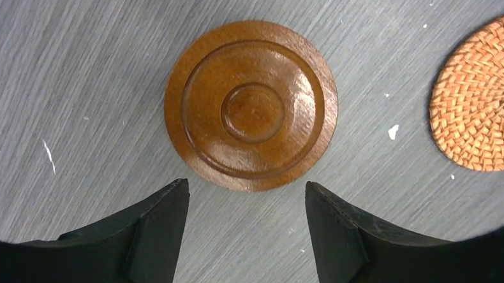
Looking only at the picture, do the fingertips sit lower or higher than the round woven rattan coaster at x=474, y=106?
lower
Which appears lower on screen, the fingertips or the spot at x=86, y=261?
the spot at x=86, y=261
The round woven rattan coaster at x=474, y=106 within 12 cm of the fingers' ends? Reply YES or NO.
NO
